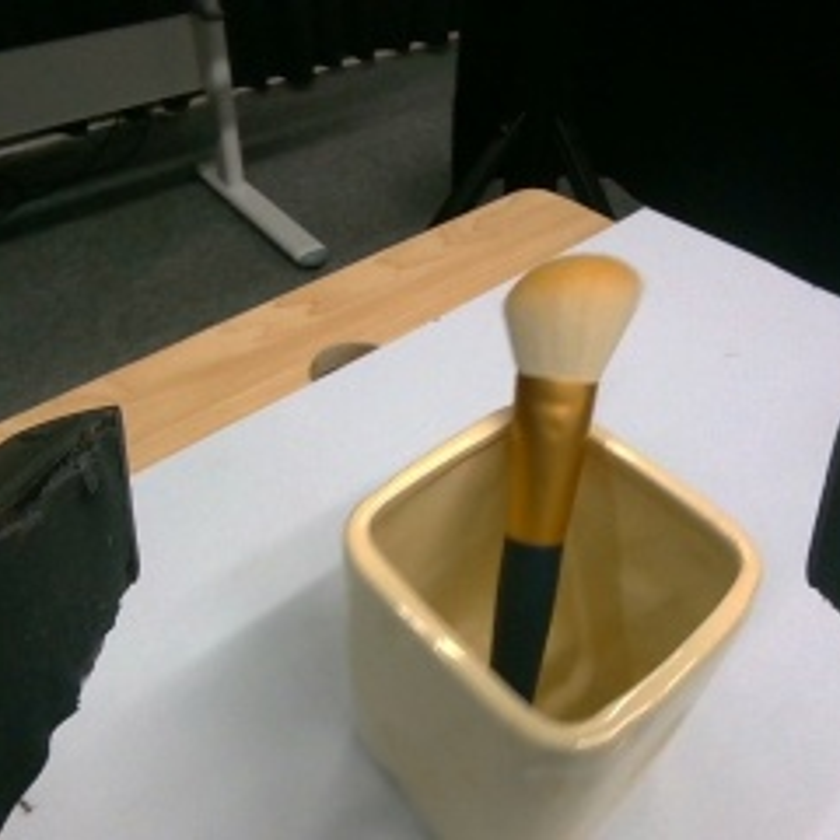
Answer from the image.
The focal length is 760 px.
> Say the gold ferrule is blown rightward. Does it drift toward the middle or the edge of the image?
The edge.
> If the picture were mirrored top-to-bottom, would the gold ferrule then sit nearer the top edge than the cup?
No.
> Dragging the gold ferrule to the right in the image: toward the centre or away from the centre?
Away from the centre.
